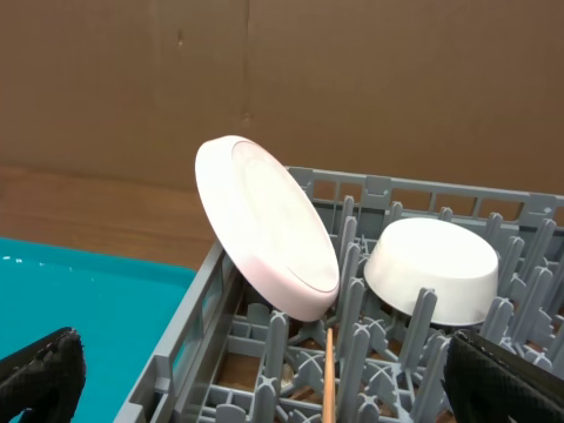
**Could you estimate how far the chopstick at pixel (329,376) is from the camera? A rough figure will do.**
Around 11 inches

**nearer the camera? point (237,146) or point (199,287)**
Point (199,287)

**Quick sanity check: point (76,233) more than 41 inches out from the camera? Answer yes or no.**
No

